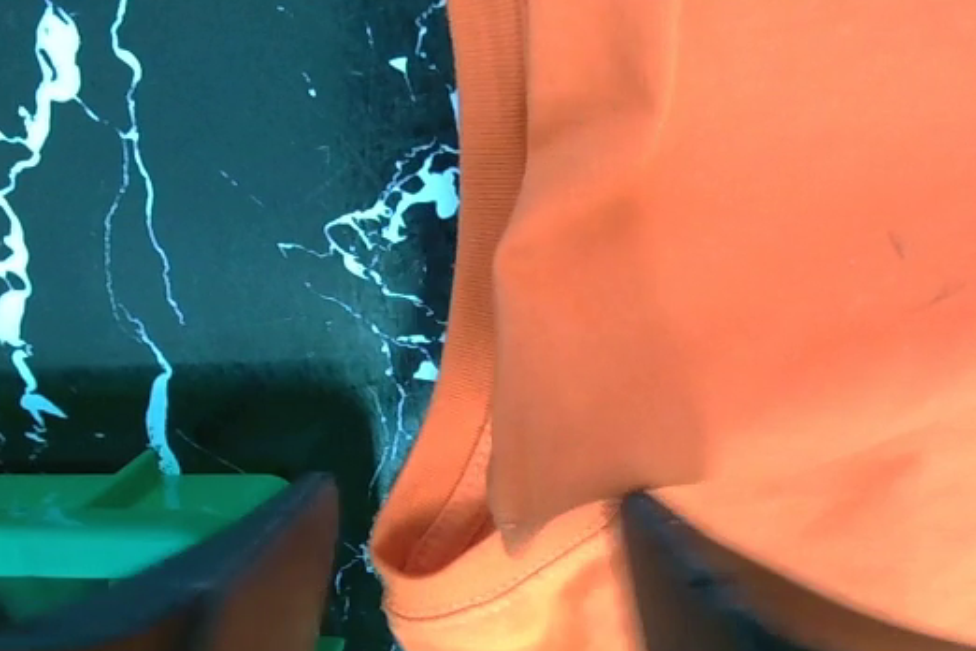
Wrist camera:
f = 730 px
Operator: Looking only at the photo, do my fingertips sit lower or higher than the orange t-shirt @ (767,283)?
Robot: The fingertips are lower in the photo.
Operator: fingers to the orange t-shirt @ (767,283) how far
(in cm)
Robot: My estimate: 7.4 centimeters.
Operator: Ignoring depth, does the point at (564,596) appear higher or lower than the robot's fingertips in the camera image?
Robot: In the camera image, the point at (564,596) appears lower than the robot's fingertips.
